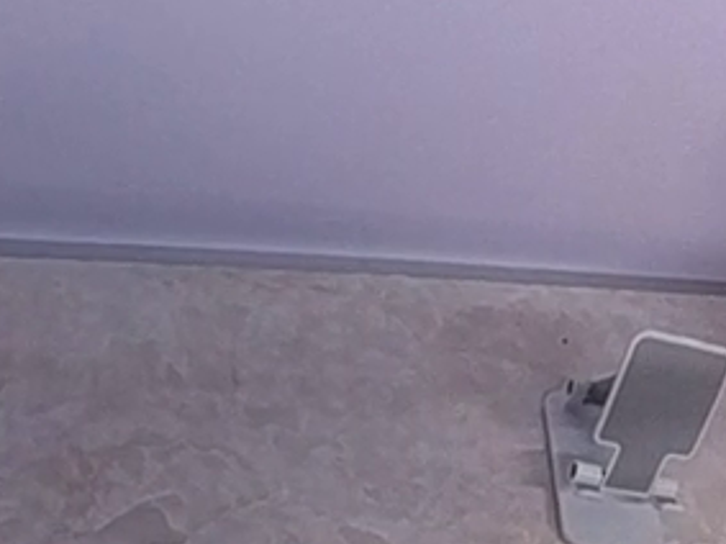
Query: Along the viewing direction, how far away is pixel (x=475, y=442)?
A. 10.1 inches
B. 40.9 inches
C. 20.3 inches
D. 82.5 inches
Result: C
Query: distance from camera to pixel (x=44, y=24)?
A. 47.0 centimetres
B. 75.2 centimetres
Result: A
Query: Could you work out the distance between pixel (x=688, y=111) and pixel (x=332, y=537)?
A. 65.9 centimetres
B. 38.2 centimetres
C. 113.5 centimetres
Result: B
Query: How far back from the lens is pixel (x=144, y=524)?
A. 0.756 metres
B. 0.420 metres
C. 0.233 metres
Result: B
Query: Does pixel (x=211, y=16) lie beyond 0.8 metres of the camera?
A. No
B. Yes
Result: A
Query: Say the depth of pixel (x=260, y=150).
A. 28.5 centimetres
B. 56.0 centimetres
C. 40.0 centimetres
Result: B
